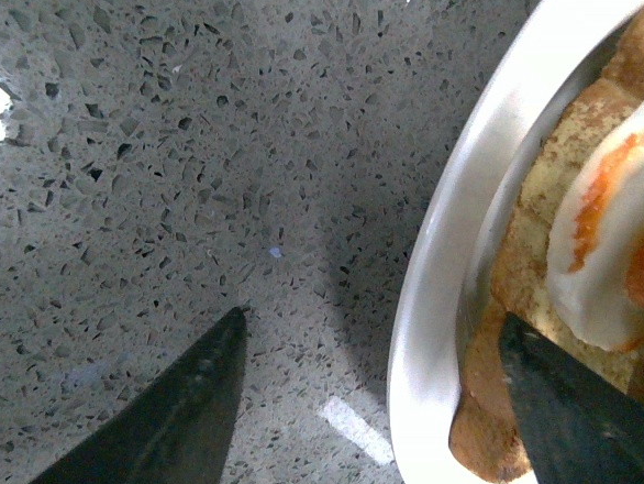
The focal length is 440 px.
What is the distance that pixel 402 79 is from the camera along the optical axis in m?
0.097

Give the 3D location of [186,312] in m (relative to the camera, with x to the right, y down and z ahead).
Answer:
(-0.029, 0.015, 0.093)

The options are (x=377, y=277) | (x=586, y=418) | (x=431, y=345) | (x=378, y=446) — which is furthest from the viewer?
(x=378, y=446)

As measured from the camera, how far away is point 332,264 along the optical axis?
0.348ft

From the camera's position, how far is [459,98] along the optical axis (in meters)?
0.106

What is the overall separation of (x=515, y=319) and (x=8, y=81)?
0.345 ft

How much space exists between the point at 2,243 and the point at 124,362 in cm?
3.2

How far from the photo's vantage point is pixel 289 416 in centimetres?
11.9

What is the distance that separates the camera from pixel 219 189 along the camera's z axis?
88mm

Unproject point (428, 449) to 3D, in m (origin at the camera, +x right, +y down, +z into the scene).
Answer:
(0.027, 0.052, 0.109)

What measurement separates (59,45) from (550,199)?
93 millimetres

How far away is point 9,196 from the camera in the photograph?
0.243ft

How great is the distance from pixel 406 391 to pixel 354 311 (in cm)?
2.7

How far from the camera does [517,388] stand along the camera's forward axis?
3.65 inches

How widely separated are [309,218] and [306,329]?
0.095 ft

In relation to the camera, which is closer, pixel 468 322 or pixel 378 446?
pixel 468 322

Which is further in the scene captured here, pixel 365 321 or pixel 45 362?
pixel 365 321

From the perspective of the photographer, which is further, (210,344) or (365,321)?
(365,321)

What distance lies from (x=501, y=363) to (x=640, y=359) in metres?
0.037

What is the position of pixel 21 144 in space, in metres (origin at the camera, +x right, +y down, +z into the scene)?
(-0.049, -0.016, 0.072)

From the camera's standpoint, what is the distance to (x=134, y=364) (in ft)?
0.304

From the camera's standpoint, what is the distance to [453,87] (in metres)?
0.104

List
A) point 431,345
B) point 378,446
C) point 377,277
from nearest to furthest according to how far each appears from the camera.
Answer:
1. point 431,345
2. point 377,277
3. point 378,446
